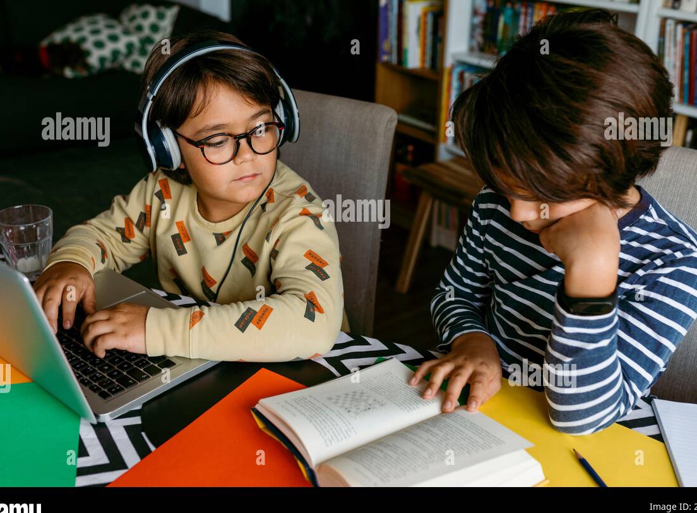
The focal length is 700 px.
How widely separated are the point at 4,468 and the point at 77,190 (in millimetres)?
2577

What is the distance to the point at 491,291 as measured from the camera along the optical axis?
1185 millimetres

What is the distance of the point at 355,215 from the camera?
143 centimetres

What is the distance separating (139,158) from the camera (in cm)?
349

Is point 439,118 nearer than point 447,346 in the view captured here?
No

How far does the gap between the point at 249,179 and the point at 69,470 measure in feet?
1.76

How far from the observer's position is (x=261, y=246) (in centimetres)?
118

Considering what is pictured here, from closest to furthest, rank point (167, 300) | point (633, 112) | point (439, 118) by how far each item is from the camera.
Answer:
point (633, 112)
point (167, 300)
point (439, 118)

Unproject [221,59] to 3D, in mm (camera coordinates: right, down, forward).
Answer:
(-203, -316, 1113)

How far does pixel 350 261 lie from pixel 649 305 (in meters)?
0.71

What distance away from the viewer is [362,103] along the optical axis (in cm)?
141

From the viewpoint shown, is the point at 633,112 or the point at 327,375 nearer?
the point at 633,112

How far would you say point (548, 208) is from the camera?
2.76ft

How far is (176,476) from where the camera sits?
2.45 feet

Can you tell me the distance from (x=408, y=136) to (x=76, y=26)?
6.77 feet

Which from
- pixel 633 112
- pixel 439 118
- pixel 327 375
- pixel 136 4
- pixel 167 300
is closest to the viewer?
pixel 633 112

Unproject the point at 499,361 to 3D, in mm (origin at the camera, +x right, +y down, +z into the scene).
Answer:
(200, 139, 926)

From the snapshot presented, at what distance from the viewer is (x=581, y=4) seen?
2248mm

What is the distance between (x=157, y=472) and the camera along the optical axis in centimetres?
75

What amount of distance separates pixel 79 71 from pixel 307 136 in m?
2.74

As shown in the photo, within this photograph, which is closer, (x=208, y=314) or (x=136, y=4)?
(x=208, y=314)

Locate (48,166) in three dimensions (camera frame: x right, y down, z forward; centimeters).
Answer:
(-146, -44, 339)

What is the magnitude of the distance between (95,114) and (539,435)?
3.43 metres
